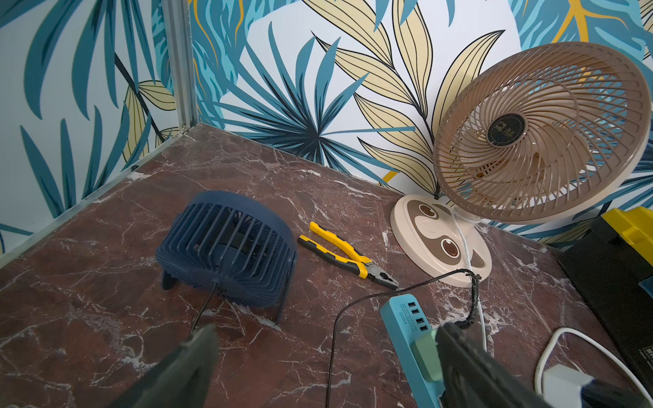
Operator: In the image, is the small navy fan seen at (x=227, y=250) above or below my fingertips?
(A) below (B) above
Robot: (B) above
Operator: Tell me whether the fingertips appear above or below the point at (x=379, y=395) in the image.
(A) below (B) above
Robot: (B) above
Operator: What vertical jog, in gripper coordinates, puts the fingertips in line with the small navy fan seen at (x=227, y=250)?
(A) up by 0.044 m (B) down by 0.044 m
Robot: (B) down by 0.044 m
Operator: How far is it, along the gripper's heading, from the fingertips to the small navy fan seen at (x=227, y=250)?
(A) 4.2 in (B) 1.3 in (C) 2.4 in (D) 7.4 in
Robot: (A) 4.2 in
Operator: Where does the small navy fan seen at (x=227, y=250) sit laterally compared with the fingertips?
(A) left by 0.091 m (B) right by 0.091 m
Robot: (A) left by 0.091 m
